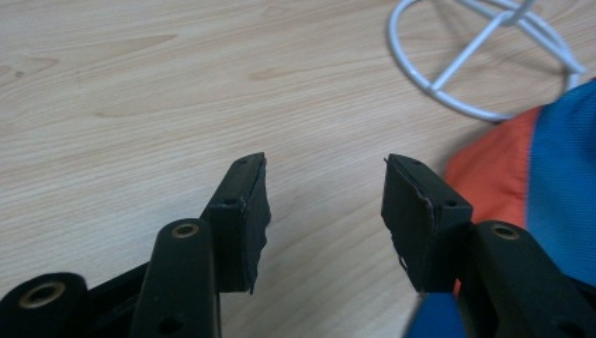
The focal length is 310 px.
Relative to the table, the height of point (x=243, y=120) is 0.0 centimetres.
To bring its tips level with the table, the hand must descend 4.4 centimetres.
